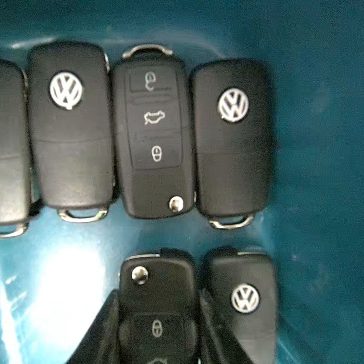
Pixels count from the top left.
Q1. how far the car key at 156,284 from gripper fingers
Measure in meters. Round it. Format: JSON
A1. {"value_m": 0.02}

